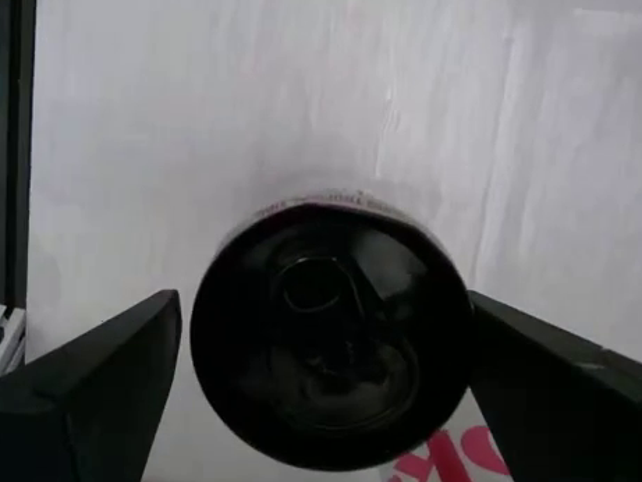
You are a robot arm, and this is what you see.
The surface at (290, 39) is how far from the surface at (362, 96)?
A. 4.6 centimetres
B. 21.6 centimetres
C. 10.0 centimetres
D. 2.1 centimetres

A.

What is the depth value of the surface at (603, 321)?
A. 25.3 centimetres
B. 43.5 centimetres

A.

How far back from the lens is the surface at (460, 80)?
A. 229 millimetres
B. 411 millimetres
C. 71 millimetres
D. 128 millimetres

A.

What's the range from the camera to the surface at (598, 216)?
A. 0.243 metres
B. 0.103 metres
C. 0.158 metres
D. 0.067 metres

A.

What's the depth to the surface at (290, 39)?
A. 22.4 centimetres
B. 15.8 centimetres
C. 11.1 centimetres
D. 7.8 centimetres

A.

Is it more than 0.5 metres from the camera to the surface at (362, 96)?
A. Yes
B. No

B.

